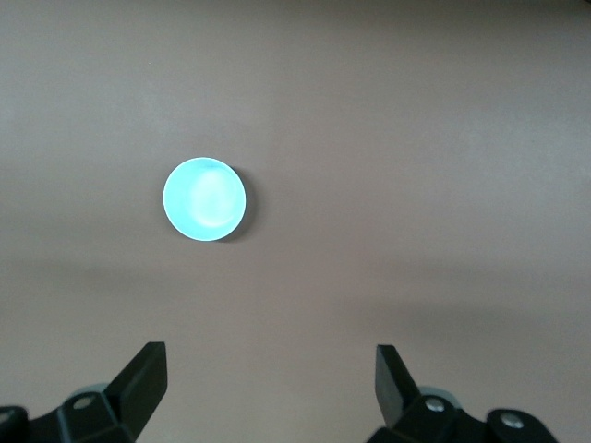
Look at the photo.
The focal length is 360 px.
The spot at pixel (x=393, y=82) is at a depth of 0.519 m.
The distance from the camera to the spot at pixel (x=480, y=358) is 0.560 m.
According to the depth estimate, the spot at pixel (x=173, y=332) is 0.583 m from the camera.
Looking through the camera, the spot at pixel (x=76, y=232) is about 0.570 m away.
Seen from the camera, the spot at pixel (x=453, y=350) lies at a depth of 0.561 m.
